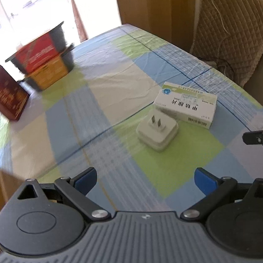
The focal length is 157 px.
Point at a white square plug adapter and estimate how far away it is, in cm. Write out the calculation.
Location: (157, 131)
Edges: (141, 120), (172, 139)
Apparent span = √((172 - 141)² + (139 - 120)²) = 36 px
Actual span ≈ 6.4 cm
Depth = focal length × actual span / apparent span = 157 × 6.4 / 36 = 27.9 cm
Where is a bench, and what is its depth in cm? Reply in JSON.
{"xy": [111, 66], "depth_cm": 41.4}
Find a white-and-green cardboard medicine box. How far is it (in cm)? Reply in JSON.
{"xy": [187, 106], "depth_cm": 28.7}
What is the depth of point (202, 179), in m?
0.119
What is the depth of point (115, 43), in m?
0.484
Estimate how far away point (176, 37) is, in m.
0.802
